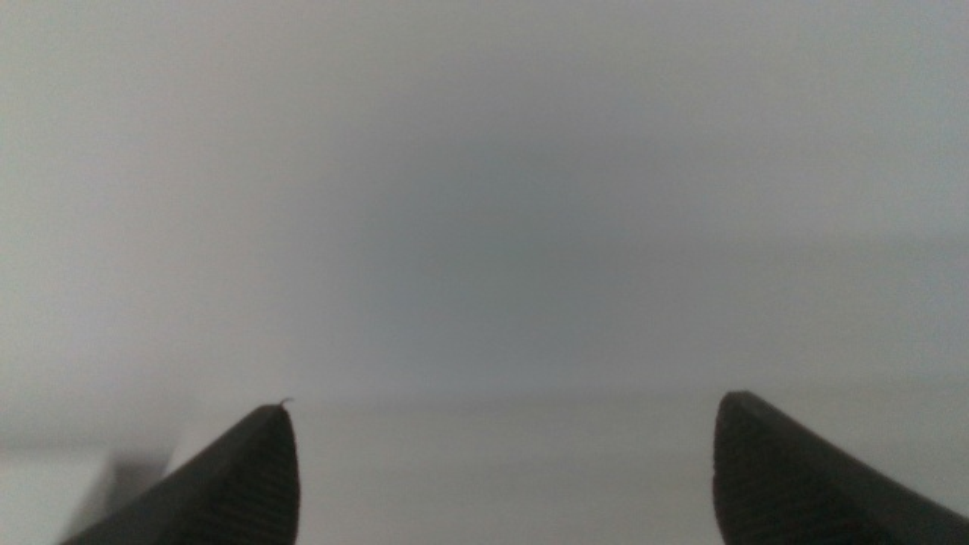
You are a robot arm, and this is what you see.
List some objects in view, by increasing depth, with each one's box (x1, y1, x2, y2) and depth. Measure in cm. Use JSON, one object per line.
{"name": "white panel", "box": [0, 450, 114, 545], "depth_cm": 54.8}
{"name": "white panel", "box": [173, 383, 969, 545], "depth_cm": 57.2}

